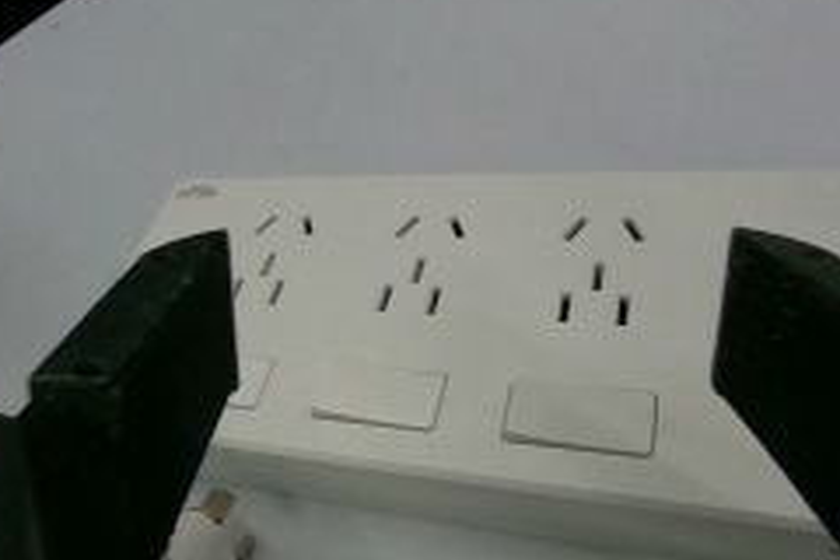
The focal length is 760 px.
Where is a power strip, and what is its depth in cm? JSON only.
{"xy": [477, 309], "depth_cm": 17.6}
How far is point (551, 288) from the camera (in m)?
0.174
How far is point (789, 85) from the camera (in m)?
0.231
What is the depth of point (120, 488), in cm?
6.8
